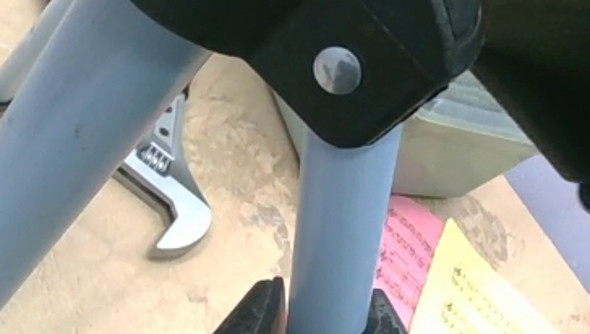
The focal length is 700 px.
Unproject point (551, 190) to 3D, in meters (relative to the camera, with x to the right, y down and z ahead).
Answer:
(0.278, 0.025, 0.733)

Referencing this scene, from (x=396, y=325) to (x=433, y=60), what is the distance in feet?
0.172

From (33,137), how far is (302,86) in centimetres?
4.4

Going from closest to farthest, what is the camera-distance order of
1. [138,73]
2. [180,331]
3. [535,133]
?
[138,73], [535,133], [180,331]

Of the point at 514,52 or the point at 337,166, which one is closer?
the point at 337,166

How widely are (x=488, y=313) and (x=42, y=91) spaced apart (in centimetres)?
49.6

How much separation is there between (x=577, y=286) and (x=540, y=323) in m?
0.112

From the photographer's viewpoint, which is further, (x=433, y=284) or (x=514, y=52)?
(x=433, y=284)

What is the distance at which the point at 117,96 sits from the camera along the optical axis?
10.4 centimetres

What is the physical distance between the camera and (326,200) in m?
0.100

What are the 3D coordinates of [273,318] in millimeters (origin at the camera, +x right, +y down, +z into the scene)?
(-3, 26, 119)

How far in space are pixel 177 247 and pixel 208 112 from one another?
12.5 cm

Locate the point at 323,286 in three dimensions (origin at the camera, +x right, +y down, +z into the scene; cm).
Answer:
(0.5, 1.8, 10.6)

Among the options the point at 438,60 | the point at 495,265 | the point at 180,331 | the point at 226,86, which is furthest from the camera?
the point at 495,265

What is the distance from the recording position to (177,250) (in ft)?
1.258

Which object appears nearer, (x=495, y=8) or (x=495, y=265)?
(x=495, y=8)

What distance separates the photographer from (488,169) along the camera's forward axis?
1.799 ft

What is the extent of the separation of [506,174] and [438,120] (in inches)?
14.14

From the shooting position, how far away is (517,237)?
651 mm

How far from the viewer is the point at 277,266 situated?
1.427 ft

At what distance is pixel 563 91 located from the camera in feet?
0.411

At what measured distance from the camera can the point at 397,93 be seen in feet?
0.276

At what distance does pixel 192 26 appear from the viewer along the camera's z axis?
0.086 m
